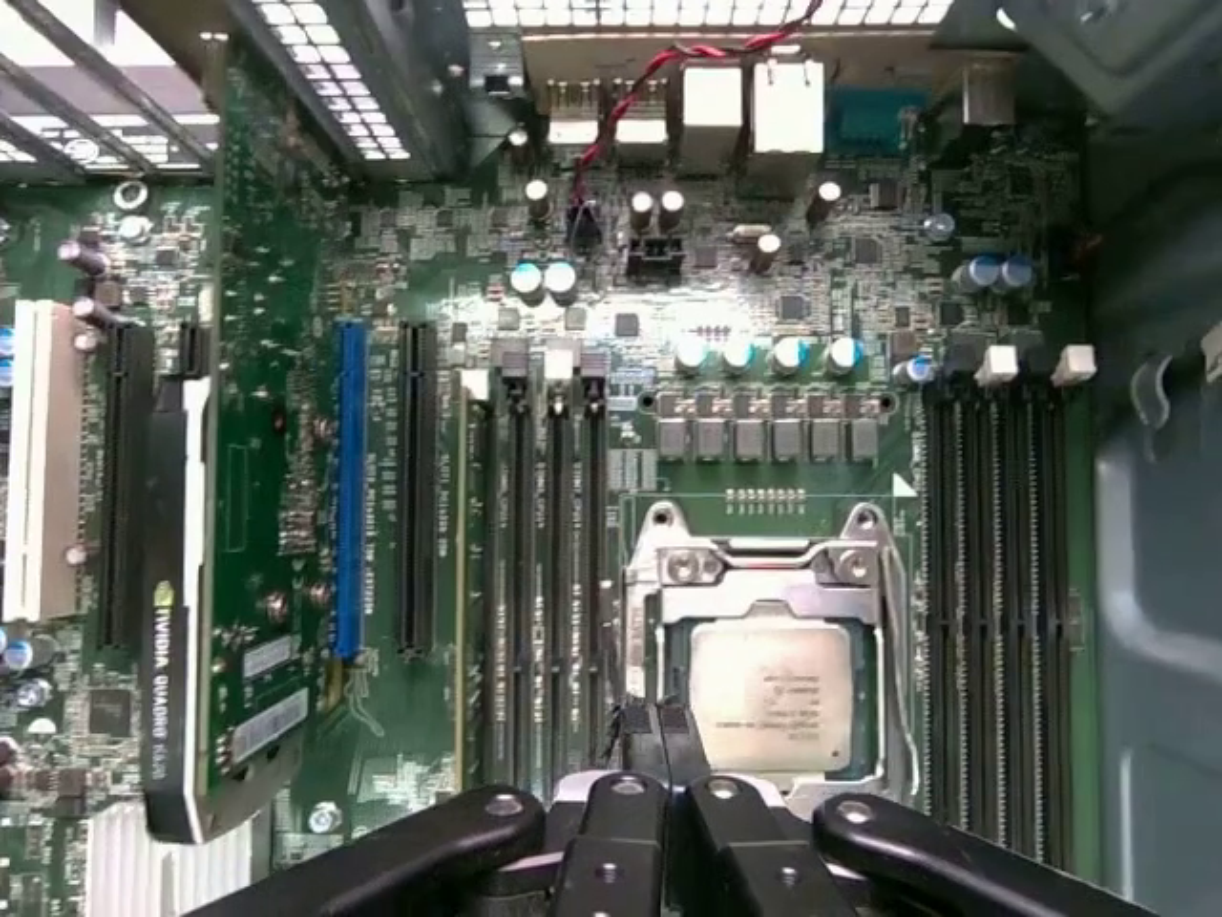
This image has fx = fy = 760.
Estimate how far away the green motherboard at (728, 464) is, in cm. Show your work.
Real span ≈ 28.1 cm
Edge pixels: (81, 479), (1088, 456)
Span in the image = sqrt((1088 - 81)^2 + (479 - 456)^2) = 1007 px
Distance from the camera = focal length * real span / span in the image = 760 * 28.1 / 1007 = 21.2 cm
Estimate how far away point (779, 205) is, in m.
0.212
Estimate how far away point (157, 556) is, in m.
0.141
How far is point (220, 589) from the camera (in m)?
0.141
